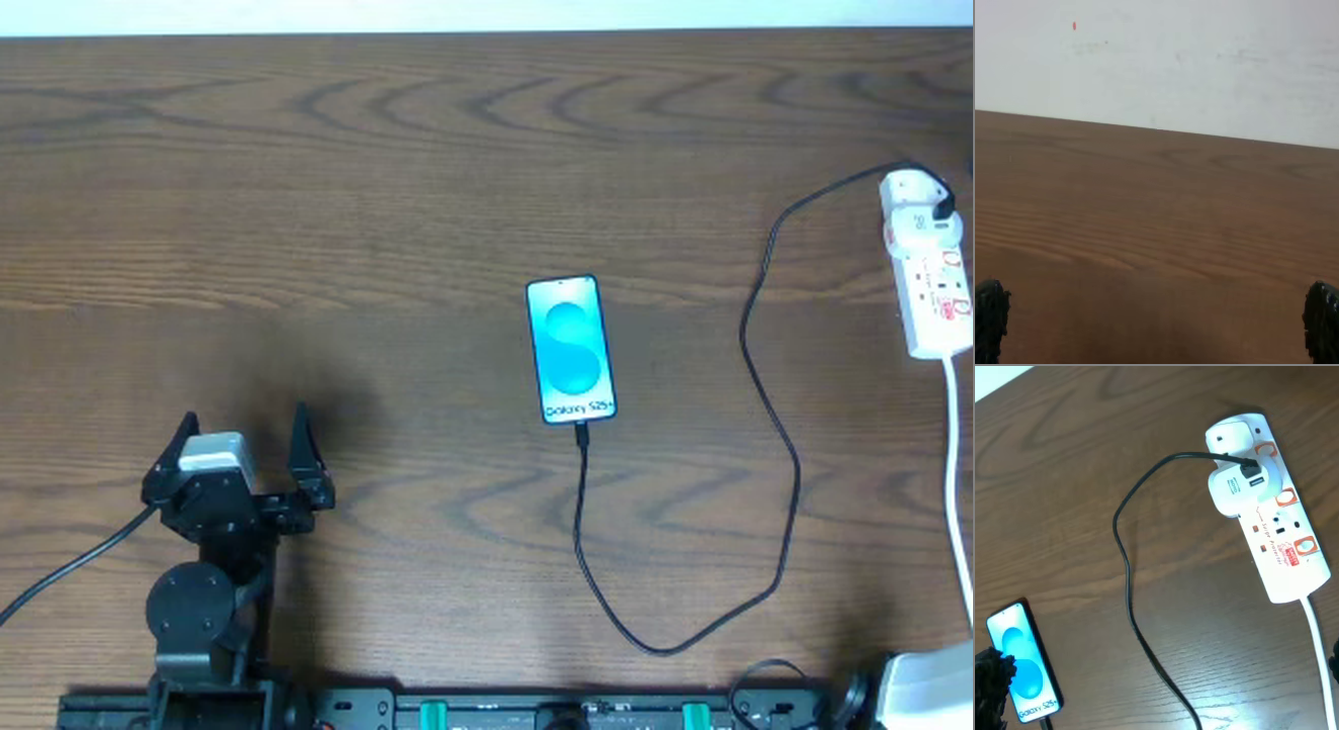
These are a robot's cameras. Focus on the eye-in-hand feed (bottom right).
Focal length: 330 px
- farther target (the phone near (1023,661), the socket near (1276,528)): phone
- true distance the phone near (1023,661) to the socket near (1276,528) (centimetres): 38
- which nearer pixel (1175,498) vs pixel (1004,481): pixel (1175,498)
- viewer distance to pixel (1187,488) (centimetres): 40
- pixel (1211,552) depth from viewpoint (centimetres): 39
